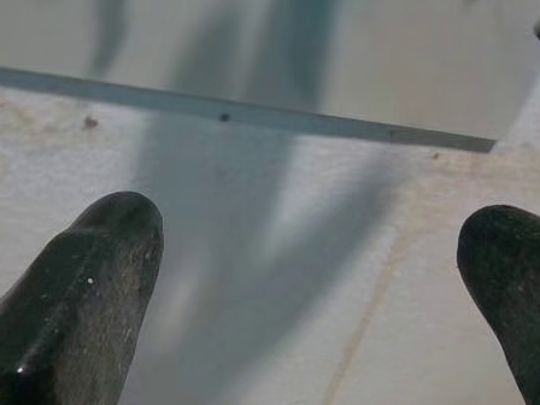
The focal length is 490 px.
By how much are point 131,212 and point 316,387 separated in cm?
25.5

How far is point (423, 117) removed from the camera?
212 mm

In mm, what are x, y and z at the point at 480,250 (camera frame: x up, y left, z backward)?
(-9, -41, -95)

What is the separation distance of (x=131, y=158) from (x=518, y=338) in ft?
0.473

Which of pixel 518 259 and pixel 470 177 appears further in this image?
pixel 470 177

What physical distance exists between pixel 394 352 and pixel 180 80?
0.230 meters

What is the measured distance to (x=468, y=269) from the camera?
9.9 centimetres

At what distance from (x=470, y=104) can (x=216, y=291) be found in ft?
0.481

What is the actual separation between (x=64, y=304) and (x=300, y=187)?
161mm

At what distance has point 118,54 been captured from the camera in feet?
0.521

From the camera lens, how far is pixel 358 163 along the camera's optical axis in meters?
0.218

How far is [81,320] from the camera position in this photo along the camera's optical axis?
0.208 ft

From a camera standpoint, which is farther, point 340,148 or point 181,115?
point 340,148

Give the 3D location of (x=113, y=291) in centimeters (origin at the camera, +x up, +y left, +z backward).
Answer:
(-1.3, 2.3, -7.3)

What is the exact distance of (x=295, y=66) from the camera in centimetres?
17.9

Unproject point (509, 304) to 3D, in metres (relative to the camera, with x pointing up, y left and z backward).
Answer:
(-0.018, -0.042, -0.085)

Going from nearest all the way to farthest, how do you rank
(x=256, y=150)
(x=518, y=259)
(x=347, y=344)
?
(x=518, y=259) < (x=256, y=150) < (x=347, y=344)

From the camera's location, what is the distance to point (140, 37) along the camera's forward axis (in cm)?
15.7

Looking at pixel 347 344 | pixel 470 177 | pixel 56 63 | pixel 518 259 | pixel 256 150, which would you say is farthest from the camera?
pixel 347 344

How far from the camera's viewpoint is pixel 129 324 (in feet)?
0.277

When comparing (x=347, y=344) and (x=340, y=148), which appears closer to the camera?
(x=340, y=148)

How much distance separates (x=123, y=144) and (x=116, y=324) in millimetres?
114

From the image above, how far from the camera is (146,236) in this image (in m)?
0.090
